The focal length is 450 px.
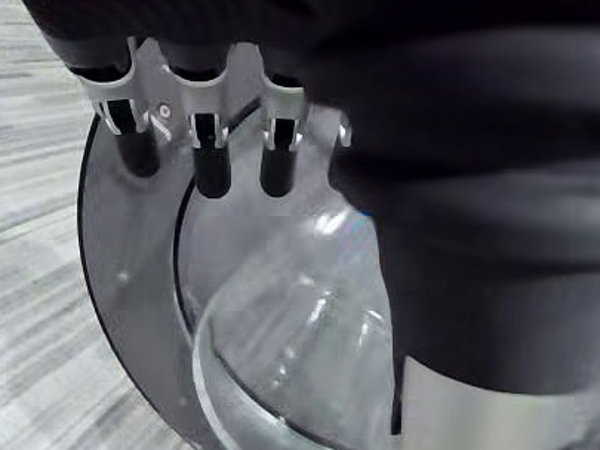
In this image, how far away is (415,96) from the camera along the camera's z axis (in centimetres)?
5.5

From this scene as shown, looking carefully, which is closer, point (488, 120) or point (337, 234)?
point (488, 120)

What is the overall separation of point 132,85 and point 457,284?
11.3 cm

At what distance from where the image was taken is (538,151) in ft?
0.172

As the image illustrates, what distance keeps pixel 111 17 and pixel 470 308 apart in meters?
0.073

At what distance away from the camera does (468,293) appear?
6.4 centimetres

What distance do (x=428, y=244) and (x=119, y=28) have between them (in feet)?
0.207

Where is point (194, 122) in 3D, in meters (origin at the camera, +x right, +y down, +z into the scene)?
(-0.035, -0.034, 0.151)

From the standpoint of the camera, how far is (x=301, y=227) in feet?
0.748

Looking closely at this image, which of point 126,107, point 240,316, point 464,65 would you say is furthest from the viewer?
point 240,316

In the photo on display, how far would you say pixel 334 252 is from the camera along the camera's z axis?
9.14 inches

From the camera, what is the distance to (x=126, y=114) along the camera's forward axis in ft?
0.495

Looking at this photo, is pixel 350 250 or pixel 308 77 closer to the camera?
pixel 308 77

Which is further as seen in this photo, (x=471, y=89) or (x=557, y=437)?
(x=557, y=437)

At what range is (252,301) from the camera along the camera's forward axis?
0.691 ft

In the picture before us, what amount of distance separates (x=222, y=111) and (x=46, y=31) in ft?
0.216

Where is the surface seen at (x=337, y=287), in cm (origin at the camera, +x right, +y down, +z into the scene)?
(1.9, 3.3, 23.3)

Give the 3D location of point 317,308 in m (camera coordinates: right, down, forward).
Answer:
(0.009, 0.043, 0.227)

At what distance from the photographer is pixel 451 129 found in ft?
0.178

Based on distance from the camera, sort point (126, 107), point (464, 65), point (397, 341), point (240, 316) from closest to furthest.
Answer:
point (464, 65) → point (397, 341) → point (126, 107) → point (240, 316)

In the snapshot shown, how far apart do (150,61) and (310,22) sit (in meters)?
0.119

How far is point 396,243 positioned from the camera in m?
0.066
